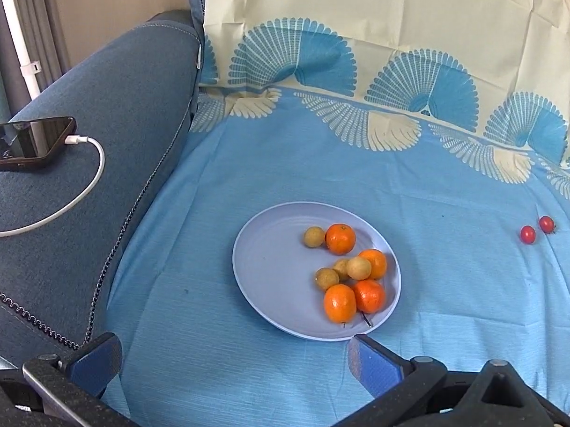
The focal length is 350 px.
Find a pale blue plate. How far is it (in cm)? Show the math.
Location: (274, 266)
Edge pixels: (232, 251), (400, 291)
Apparent size = √((400 − 232)² + (291 − 251)²) = 173 px
Physical size ≈ 19.3 cm
Distance from the camera = focal length × physical size / apparent size = 350 × 19.3 / 173 = 39.0 cm
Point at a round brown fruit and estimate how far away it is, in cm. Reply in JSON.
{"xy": [326, 276], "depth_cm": 36.1}
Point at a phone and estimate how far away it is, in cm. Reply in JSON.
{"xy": [16, 146], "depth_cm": 27.4}
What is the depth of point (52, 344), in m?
0.243
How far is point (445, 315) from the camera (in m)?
0.353
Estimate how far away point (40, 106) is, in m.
0.342
